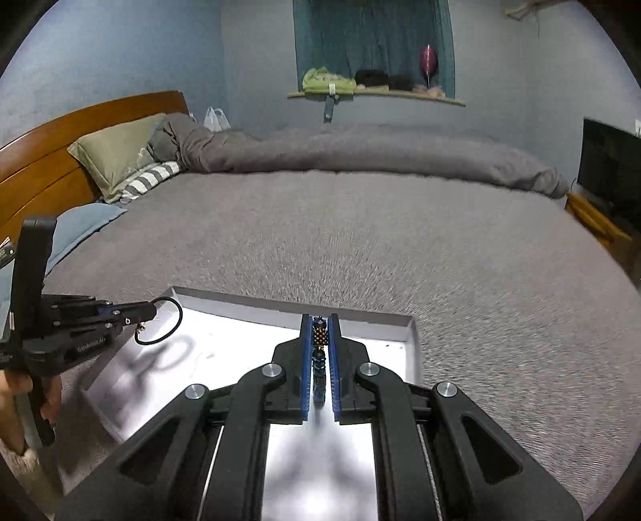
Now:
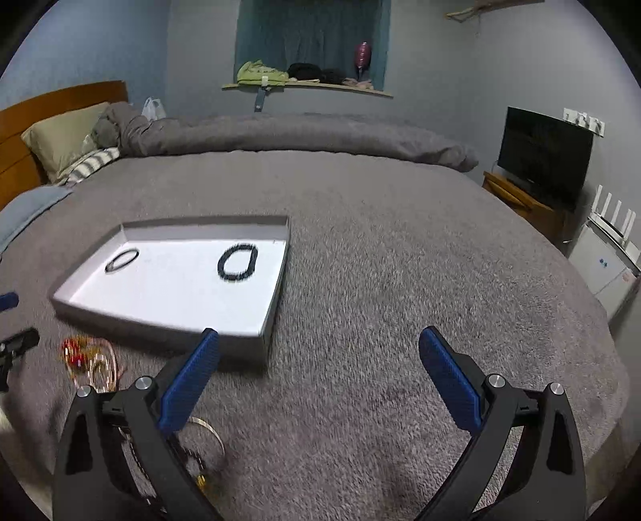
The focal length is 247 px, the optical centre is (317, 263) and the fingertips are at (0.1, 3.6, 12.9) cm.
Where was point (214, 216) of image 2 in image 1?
[304, 304]
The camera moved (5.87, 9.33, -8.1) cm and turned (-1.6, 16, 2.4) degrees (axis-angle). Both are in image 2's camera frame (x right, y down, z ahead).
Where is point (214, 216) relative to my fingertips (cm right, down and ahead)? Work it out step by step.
Same point in image 1: (304, 304)
Lens distortion: small
With the camera's turn undone = (304, 304) rotated by (1.6, -16, -2.4) degrees = (234, 301)
Shift in y = 301 - 216 = 85 px
Pixels from centre = 301 - 263 = 38 px
Depth = (focal length * move down - pixels from centre * move ahead) / shift = (247 * 9.33 - 38 * (-8.1)) / 85 = (2304.51 - (-307.8)) / 85 = 2612.31 / 85 = 30.7 cm
Right of the camera: about -13.7 cm
Down from the camera: about -6.2 cm
Offset = (right, down, depth) - fingertips = (-13.7, -6.2, 30.7) - (0.1, 3.6, 12.9) = (-13.8, -9.8, 17.8) cm
Between the fingers? no
